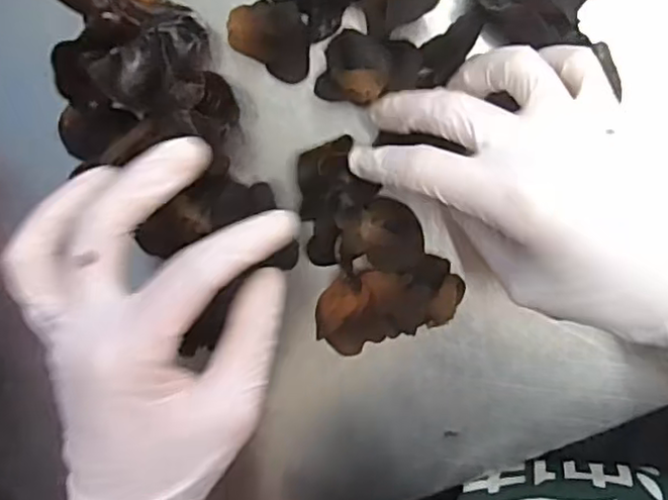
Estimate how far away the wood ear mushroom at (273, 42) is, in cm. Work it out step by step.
Endpoints: (285, 3), (286, 84)
Physical span ≈ 3.6 cm
Apparent span = √((286 − 285)² + (84 − 3)²) = 81 px
Focal length ≈ 660 px
Distance from the camera = focal length × physical span / apparent span = 660 × 3.6 / 81 = 29.3 cm
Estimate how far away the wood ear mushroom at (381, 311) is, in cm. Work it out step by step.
Endpoints: (315, 328), (462, 278)
Physical span ≈ 7.0 cm
Apparent span = √((462 − 315)² + (328 − 278)²) = 155 px
Distance from the camera = focal length × physical span / apparent span = 660 × 7.0 / 155 = 29.8 cm
